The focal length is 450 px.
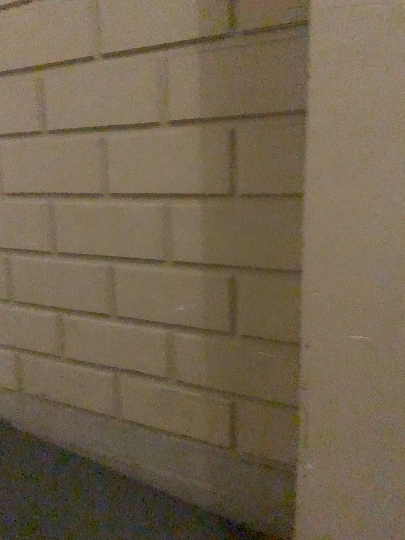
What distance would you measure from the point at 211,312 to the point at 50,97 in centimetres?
123

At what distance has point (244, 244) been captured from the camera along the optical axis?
5.72ft

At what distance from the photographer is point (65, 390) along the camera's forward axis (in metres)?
2.37

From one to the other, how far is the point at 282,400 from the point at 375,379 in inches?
22.9

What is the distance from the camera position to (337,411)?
4.40ft

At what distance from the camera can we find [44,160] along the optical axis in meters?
2.14

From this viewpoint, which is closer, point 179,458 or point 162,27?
point 162,27

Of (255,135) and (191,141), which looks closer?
(255,135)

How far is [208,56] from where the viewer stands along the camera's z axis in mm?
1671

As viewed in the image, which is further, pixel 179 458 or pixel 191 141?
pixel 179 458

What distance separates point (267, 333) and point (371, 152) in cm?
84

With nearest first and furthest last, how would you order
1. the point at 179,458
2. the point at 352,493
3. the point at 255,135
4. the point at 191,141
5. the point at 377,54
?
the point at 377,54 < the point at 352,493 < the point at 255,135 < the point at 191,141 < the point at 179,458

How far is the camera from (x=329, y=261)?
1.27 meters

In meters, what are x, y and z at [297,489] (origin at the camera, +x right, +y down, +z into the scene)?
(0.32, 0.75, 1.49)

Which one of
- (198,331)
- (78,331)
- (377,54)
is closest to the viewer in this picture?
(377,54)

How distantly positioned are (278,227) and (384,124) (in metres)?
0.60

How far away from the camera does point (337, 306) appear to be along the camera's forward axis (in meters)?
1.29

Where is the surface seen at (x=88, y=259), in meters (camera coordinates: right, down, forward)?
(-0.54, -0.02, 2.13)

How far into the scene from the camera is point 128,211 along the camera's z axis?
197cm

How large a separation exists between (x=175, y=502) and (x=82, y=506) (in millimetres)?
412

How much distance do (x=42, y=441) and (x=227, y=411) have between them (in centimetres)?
111

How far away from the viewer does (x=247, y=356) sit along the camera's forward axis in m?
1.83

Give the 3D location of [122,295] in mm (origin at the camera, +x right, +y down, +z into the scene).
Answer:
(-367, 145, 2070)
